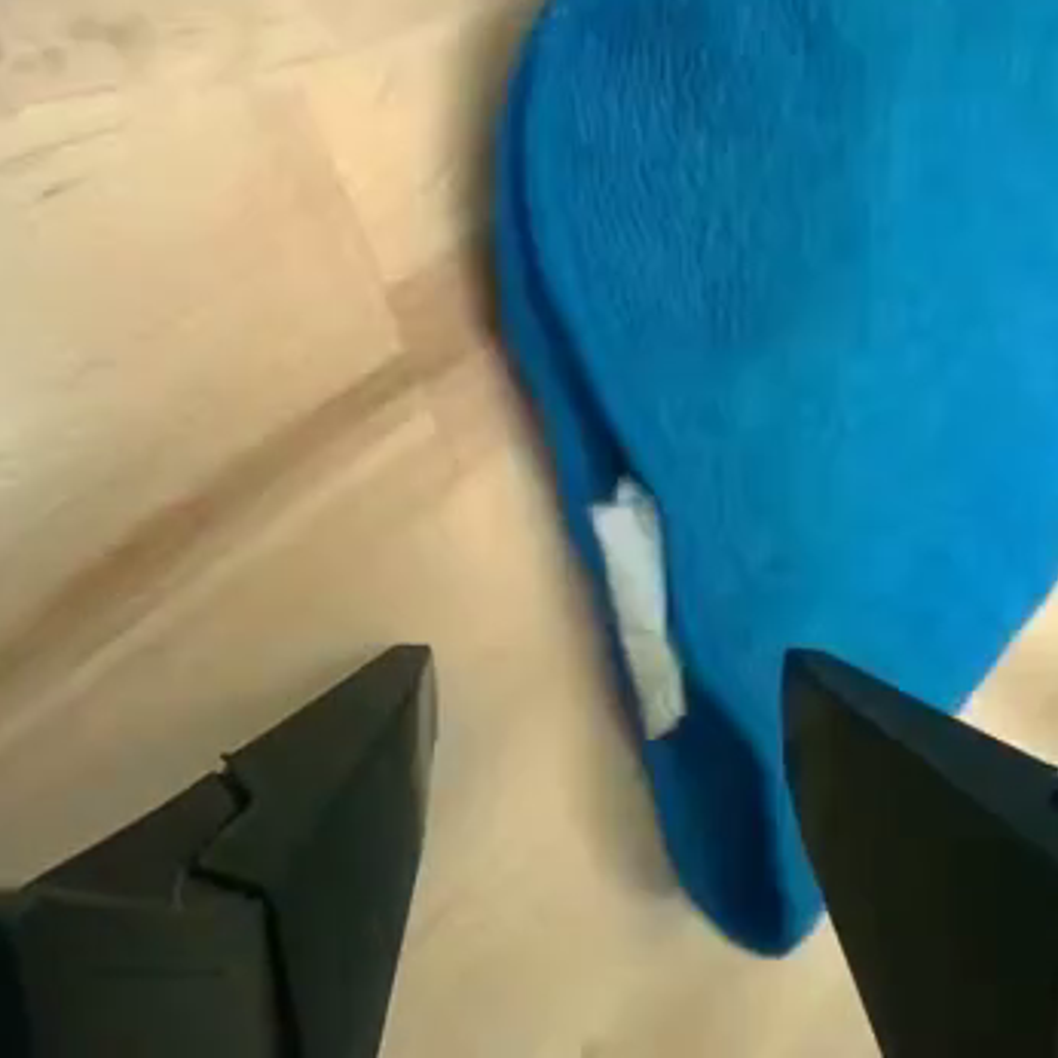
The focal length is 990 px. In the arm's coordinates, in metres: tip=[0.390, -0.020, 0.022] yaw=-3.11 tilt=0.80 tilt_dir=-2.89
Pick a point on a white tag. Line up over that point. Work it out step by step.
White tag: at (637, 600)
Where the gripper would land: (511, 659)
Error right in the picture ≈ 0.016 m
Error up in the picture ≈ 0.004 m
Picture right, in the arm's axes = (cos(yaw), sin(yaw)) = (cos(-3.11), sin(-3.11)) = (-1.000, -0.032)
Picture up, in the arm's axes = (-sin(yaw), cos(yaw)) = (0.032, -1.000)
Move = error right × picture right + error up × picture up = 0.016 × (-1.000, -0.032) + 0.004 × (0.032, -1.000) = (-0.016, -0.005) m
New position = tip + move = (0.390, -0.020) + (-0.016, -0.005) = (0.374, -0.025) m
Distance to move = √((-0.016)² + (-0.005)²) = 0.017 m
Lined up already (within 0.02 m)? 0.017 < 0.02, so yes
